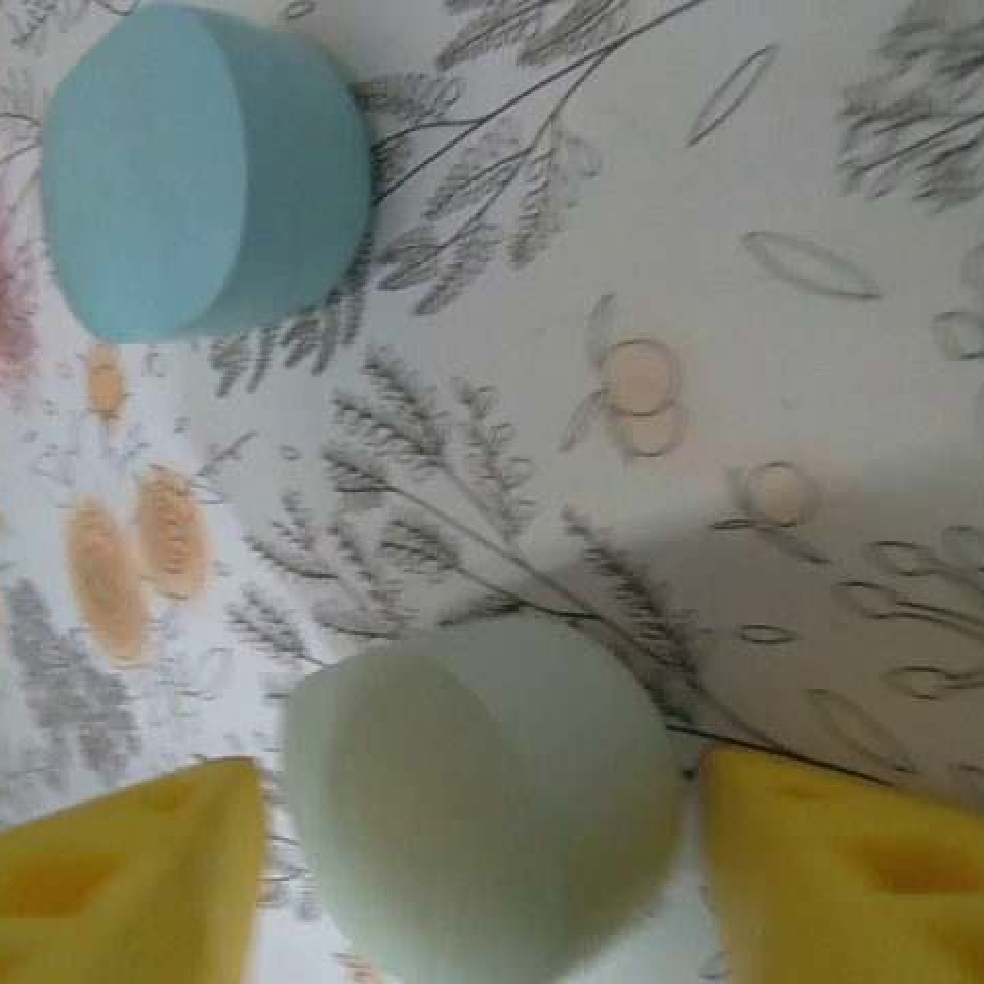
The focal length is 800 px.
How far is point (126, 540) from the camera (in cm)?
18.8
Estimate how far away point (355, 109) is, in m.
0.107
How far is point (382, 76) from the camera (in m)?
0.108
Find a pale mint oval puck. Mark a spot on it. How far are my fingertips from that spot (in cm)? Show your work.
Where the fingertips would meet: pixel (485, 796), depth ~ 9.3 cm
Pale mint oval puck: pixel (470, 810), depth ~ 8.0 cm
Forward = object depth - fingertip depth = 8.0 - 9.3 = -1.3 cm
Right of the fingertips ~ -0.2 cm
Down from the fingertips ~ -0.4 cm
Total distance = sqrt(forward**2 + right**2 + down**2) = sqrt((-1.3)**2 + (-0.2)**2 + (-0.4)**2) = 1.4 cm
